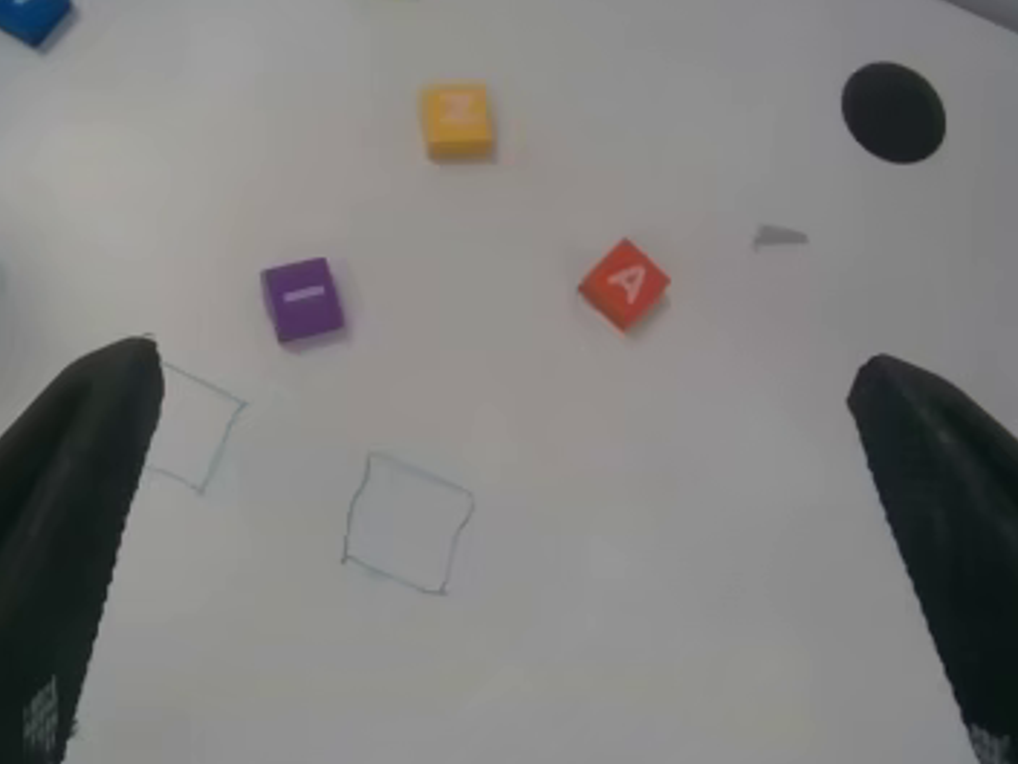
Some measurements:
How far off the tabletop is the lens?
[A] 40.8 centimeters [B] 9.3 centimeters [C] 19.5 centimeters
[A]
